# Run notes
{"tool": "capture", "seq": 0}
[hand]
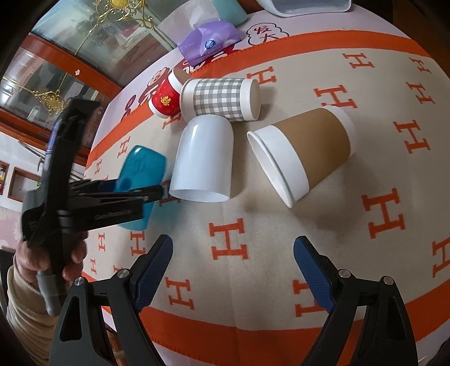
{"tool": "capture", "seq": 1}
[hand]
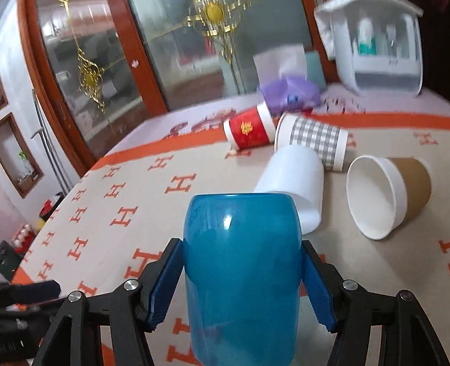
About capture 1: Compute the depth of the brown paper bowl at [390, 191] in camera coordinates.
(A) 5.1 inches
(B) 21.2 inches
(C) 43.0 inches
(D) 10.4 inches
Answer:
(A) 5.1 inches
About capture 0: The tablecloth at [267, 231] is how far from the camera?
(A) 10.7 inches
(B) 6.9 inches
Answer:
(B) 6.9 inches
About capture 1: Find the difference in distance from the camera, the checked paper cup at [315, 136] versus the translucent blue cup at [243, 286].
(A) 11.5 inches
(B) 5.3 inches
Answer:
(B) 5.3 inches
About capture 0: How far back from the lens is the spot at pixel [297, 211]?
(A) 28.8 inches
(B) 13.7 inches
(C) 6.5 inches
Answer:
(C) 6.5 inches
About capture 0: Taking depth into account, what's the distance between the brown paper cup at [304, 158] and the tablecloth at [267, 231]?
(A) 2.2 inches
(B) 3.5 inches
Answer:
(B) 3.5 inches
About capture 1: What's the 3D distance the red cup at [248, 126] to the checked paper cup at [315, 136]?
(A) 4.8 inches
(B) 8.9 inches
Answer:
(A) 4.8 inches
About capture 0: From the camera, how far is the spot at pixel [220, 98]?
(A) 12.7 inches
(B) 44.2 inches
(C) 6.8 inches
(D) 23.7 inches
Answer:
(C) 6.8 inches
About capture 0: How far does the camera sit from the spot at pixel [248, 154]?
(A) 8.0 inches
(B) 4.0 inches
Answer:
(A) 8.0 inches
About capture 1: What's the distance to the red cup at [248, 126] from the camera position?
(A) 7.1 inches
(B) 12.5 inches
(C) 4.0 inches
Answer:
(B) 12.5 inches
